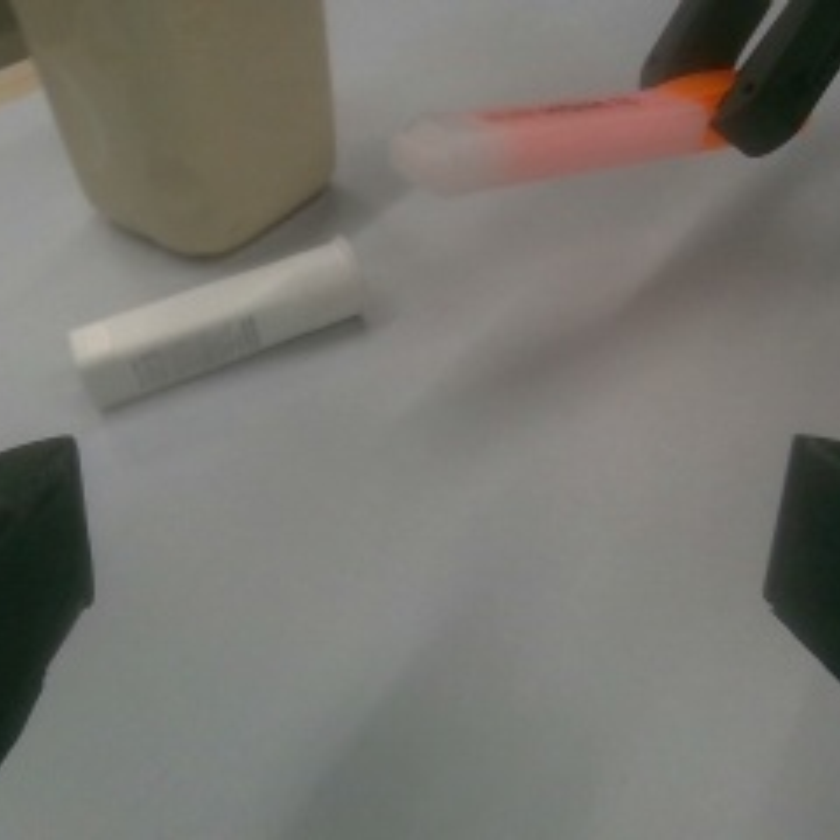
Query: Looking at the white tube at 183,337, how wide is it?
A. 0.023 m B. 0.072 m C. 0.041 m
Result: A
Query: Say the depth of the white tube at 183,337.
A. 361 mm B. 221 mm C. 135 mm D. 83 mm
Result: B
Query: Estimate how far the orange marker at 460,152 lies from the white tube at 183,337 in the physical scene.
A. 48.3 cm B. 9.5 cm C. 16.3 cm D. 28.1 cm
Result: B
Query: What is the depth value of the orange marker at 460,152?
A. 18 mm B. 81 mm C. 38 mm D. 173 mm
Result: D
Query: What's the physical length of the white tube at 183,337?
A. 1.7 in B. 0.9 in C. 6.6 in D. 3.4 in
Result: D
